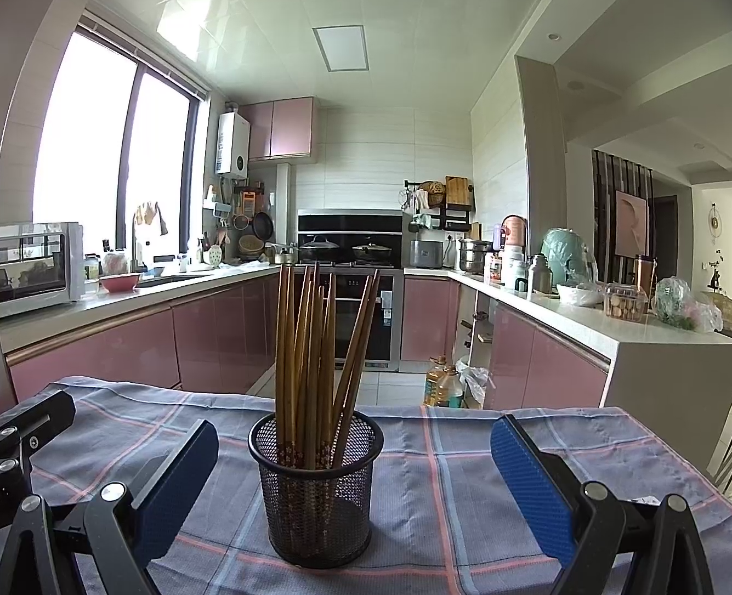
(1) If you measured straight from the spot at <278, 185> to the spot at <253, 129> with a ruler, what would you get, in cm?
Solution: Somewhere around 58.6 centimeters.
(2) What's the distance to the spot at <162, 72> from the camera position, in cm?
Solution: The depth is 153.6 centimeters.
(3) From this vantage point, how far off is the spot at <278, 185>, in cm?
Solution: It's roughly 289.7 centimeters from the lens.
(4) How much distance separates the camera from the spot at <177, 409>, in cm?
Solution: 39.0 centimeters or so.
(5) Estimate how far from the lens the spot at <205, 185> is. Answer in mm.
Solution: Around 2271 millimeters.
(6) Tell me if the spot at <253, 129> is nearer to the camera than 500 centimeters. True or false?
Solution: True
